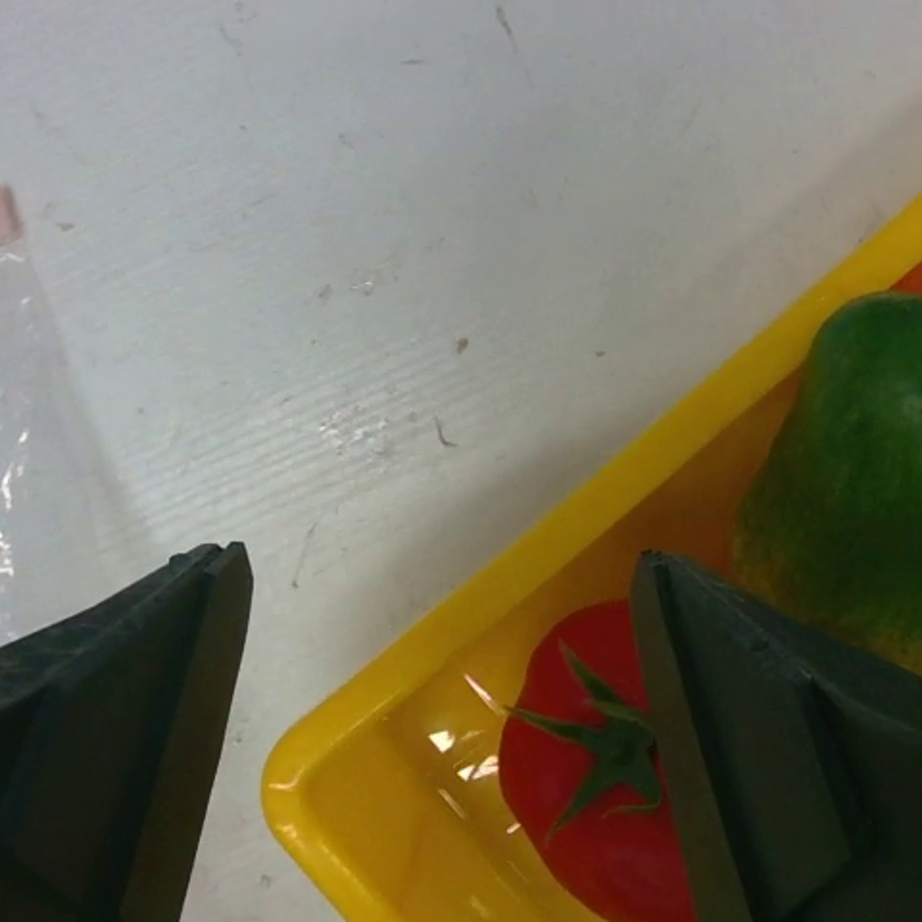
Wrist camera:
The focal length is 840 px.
required lateral move for the tomato ... right
